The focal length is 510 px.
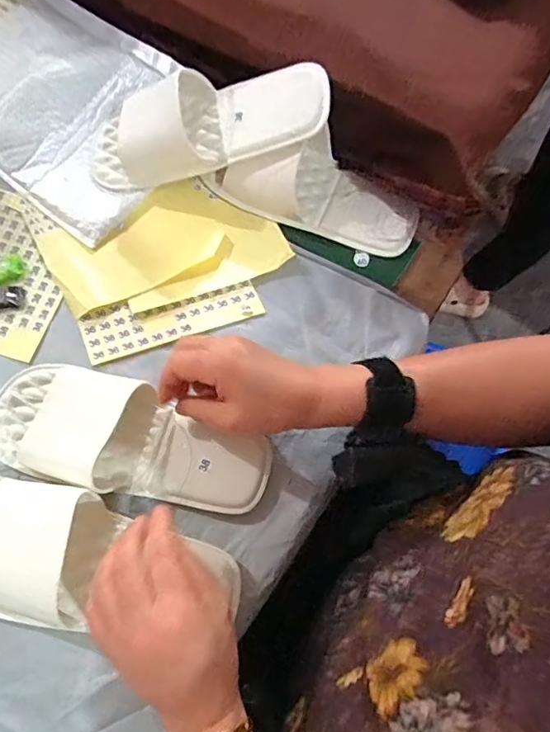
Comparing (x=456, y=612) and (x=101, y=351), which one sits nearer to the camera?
(x=456, y=612)

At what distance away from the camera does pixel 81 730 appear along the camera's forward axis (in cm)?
32.7

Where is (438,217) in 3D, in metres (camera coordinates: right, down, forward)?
(0.150, -0.136, 0.524)

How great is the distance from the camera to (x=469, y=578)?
0.921ft

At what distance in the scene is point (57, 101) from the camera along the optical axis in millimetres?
538

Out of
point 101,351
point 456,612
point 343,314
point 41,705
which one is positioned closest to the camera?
point 456,612

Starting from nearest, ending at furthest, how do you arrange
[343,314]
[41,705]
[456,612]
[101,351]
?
1. [456,612]
2. [41,705]
3. [101,351]
4. [343,314]

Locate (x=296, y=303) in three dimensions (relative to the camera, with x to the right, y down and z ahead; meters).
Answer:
(0.018, -0.057, 0.507)

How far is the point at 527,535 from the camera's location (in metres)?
0.272

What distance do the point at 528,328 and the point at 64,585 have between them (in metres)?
1.365

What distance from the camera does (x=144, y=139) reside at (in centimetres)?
49.4

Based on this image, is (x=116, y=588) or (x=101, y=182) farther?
(x=101, y=182)

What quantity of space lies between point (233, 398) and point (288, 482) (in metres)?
0.104

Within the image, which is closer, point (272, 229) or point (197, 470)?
point (197, 470)

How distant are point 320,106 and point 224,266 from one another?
163 millimetres

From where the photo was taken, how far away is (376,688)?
268 mm

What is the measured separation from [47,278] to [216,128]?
22.0cm

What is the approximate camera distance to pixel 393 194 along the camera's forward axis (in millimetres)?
551

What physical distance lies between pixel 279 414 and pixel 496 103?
15.58 inches

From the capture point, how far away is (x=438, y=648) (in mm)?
266

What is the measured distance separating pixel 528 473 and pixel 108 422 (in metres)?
0.299

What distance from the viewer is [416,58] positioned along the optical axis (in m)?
0.534

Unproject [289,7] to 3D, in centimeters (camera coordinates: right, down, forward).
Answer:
(0.9, -33.7, 53.1)
